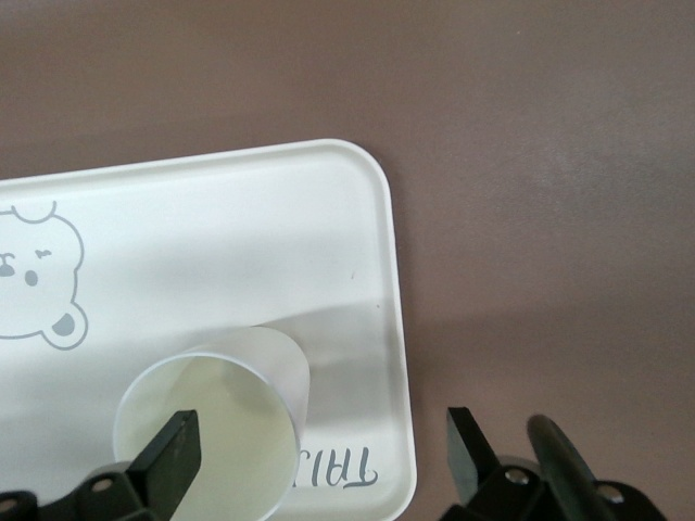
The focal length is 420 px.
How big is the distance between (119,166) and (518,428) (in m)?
0.272

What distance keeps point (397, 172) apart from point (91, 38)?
192mm

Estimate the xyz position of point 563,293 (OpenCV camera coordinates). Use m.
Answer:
(0.118, 0.017, 0.232)

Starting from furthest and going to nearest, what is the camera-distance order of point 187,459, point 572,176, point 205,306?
point 205,306 > point 572,176 > point 187,459

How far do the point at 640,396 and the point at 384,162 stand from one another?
0.639 feet

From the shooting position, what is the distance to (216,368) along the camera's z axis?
245mm

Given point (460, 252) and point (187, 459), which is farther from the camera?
point (460, 252)

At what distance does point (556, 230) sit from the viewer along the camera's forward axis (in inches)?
9.03

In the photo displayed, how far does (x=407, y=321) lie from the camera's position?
0.241m

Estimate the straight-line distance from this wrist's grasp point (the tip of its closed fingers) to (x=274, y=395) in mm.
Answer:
92

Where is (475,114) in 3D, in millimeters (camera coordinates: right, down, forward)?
(68, -80, 227)

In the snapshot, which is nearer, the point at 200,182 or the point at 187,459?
the point at 187,459

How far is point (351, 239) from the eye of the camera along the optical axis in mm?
235

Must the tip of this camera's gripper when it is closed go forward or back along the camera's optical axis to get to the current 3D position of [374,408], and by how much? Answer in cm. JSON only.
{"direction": "forward", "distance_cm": 8.0}

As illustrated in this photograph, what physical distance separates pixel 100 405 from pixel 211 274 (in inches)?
4.39

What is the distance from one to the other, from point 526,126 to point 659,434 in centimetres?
18.9

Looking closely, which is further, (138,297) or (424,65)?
(138,297)

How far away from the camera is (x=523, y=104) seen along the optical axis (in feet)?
0.737

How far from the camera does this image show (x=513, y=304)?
23.5 cm

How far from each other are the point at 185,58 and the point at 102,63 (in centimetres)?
5.0

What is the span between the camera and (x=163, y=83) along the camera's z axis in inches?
9.39

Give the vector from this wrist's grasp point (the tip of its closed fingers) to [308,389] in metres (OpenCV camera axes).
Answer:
(-0.012, 0.012, 0.073)

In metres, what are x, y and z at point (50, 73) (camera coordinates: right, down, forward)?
(-0.175, -0.110, 0.243)

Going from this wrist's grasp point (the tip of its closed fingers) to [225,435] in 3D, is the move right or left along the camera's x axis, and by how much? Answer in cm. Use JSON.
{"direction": "left", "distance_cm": 5.5}

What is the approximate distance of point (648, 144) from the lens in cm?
22.2

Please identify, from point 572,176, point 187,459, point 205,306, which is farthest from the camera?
point 205,306

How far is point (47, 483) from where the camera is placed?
0.874ft
